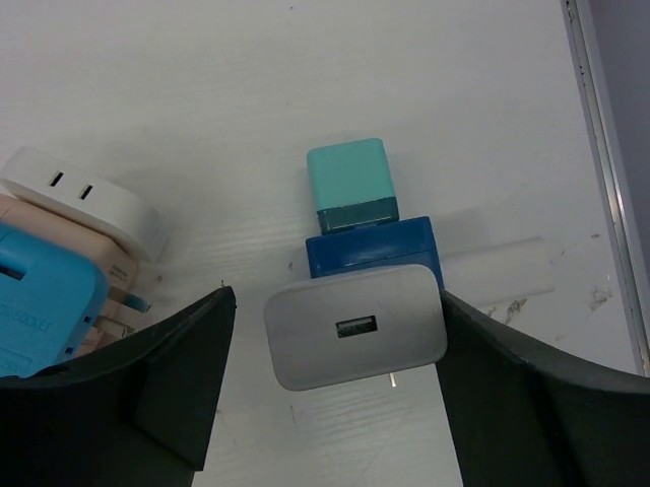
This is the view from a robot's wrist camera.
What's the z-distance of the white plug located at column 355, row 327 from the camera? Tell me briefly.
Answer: Looks like 121 millimetres.
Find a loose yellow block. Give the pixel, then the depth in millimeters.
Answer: I'd need a view that shows the loose yellow block, and this one doesn't.
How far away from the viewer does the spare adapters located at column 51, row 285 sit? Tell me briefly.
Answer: Somewhere near 145 millimetres.
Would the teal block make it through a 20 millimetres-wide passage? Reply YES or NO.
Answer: NO.
